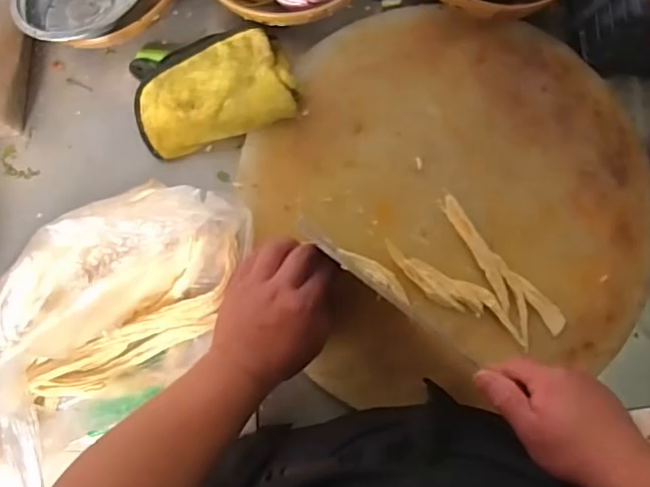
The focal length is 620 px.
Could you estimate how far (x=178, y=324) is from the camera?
57.5 cm

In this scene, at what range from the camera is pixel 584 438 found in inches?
14.70

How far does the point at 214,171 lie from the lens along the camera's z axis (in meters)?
0.61

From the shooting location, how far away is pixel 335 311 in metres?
0.57

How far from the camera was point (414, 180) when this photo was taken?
0.59m

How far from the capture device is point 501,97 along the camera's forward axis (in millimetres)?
595

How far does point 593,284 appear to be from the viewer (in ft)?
1.89

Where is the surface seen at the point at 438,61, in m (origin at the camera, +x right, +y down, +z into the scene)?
(0.112, -0.186, 0.597)

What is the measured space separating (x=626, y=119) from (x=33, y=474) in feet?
2.18

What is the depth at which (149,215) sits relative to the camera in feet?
1.60

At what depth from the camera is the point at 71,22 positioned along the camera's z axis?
1.904 ft

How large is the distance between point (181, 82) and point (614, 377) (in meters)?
0.53

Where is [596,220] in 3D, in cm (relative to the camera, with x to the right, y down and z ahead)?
(27.4, -2.8, 58.1)

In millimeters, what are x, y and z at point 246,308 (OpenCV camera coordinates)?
(-66, 53, 505)
